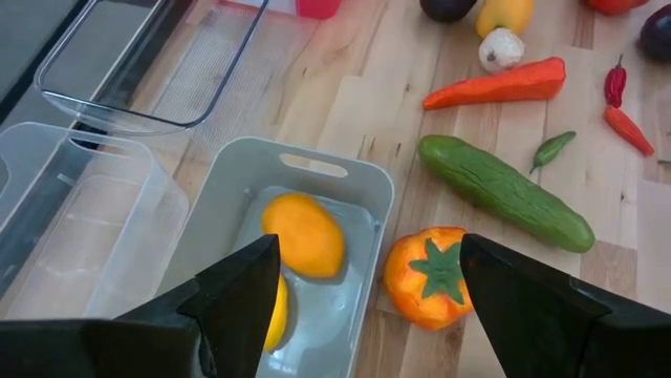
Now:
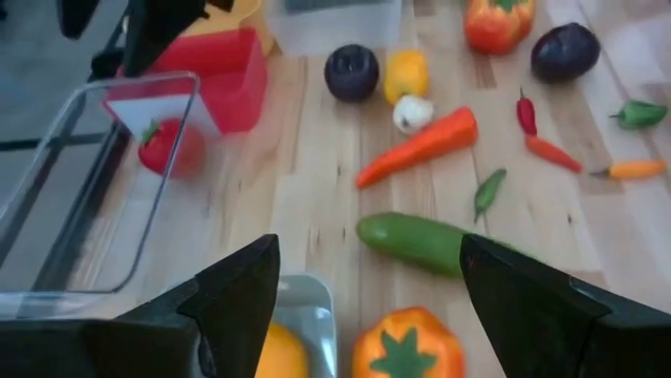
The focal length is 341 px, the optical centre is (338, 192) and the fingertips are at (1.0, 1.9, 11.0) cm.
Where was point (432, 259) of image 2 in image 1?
[484, 191]
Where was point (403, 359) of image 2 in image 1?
[441, 265]
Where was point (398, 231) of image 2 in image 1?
[460, 156]
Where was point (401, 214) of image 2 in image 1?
[465, 142]
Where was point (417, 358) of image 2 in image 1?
[455, 267]
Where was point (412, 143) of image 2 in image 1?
[492, 79]
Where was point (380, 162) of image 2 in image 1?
[452, 89]
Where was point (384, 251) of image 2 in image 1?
[438, 172]
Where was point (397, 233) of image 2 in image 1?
[459, 157]
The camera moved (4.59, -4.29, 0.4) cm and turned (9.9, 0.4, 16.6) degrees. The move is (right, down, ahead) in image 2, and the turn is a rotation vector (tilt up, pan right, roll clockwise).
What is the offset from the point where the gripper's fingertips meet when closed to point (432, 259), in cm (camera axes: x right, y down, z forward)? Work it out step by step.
Match in image 1: (484, 191)
Lens distortion: small
With the camera's turn undone = (484, 191) rotated by (-9.9, -0.4, -16.6) degrees = (484, 208)
Parallax in x = 484 - 432 = 52 px
Pixels from centre = 484 - 338 = 146 px
Depth = (focal length * move right - pixels from centre * move ahead) / parallax = (341 * 4.59 - 146 * 0.4) / 52 = (1565.19 - 58.4) / 52 = 1506.79 / 52 = 29.0 cm
Right of the camera = (x - centre x) * depth / focal length = (432 - 338) * 29.0 / 341 = 8.0 cm
Down from the camera = (y - centre y) * depth / focal length = (259 - 192) * 29.0 / 341 = 5.7 cm
From the fingertips = (right, down, depth) - fingertips = (8.0, 5.7, 29.0) - (1.0, 1.9, 11.0) = (7.0, 3.8, 18.0) cm
Would closing now pinch that exact spot? no
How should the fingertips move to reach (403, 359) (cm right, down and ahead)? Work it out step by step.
Match in image 1: (441, 265)
Lens distortion: small
With the camera's turn undone = (441, 265) rotated by (-9.9, -0.4, -16.6) degrees = (469, 294)
Parallax in x = 469 - 403 = 66 px
Pixels from centre = 469 - 338 = 131 px
Depth = (focal length * move right - pixels from centre * move ahead) / parallax = (341 * 4.59 - 131 * 0.4) / 66 = (1565.19 - 52.4) / 66 = 1512.79 / 66 = 22.9 cm
Right of the camera = (x - centre x) * depth / focal length = (403 - 338) * 22.9 / 341 = 4.4 cm
Down from the camera = (y - centre y) * depth / focal length = (359 - 192) * 22.9 / 341 = 11.2 cm
From the fingertips = (right, down, depth) - fingertips = (4.4, 11.2, 22.9) - (1.0, 1.9, 11.0) = (3.4, 9.3, 11.9) cm
Would closing now pinch that exact spot? no
